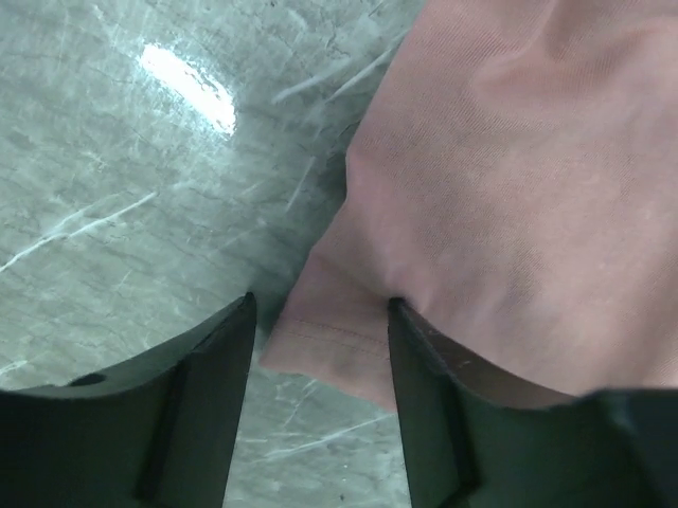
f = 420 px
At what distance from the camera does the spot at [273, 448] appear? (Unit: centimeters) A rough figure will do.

19

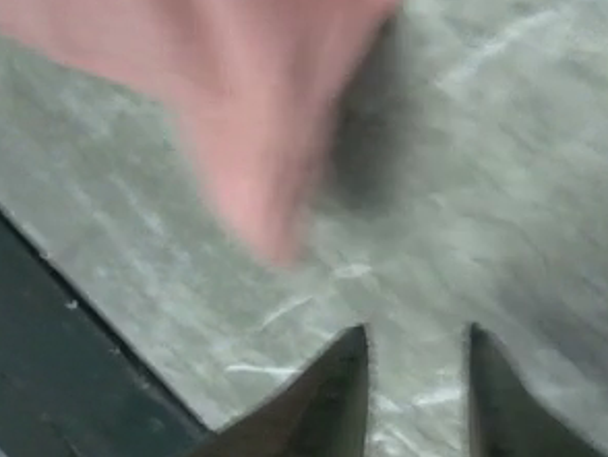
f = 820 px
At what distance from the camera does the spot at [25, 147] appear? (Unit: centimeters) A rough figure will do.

25

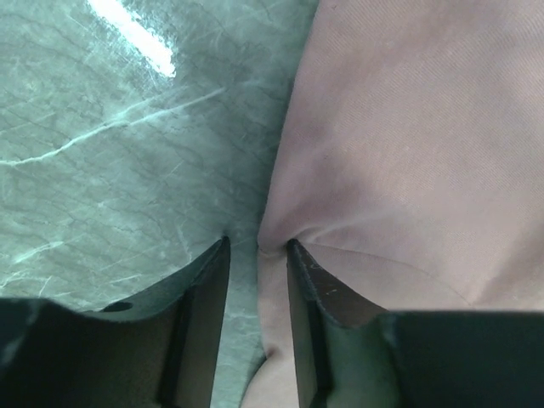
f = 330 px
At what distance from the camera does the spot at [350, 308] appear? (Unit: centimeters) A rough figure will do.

7

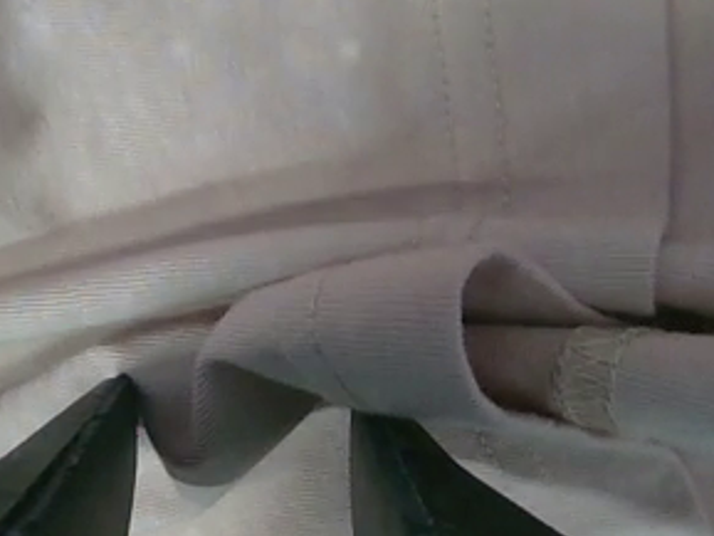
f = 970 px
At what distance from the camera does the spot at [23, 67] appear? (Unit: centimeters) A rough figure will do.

14

